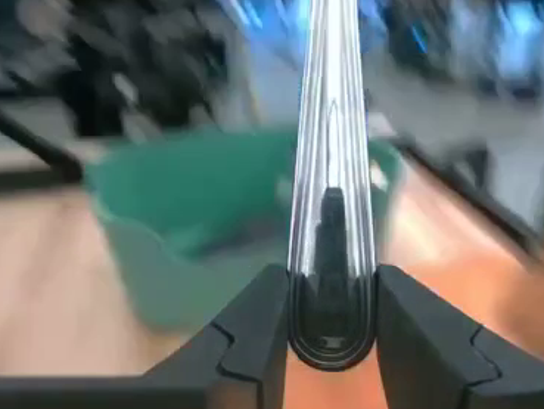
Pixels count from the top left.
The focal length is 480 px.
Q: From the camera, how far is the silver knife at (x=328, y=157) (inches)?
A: From the lens, the silver knife at (x=328, y=157) is about 4.2 inches away.
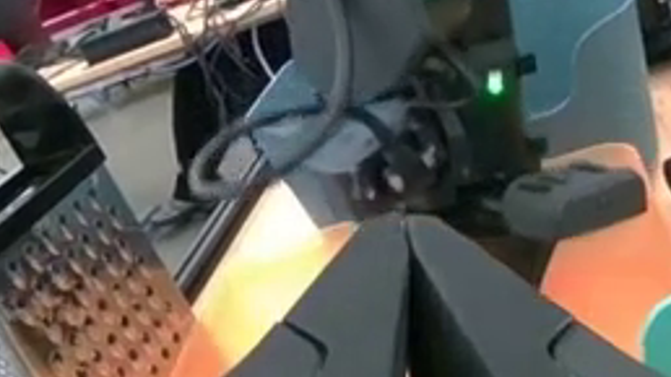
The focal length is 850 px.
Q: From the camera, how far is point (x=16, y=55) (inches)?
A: From the lens, point (x=16, y=55) is about 116.6 inches away.
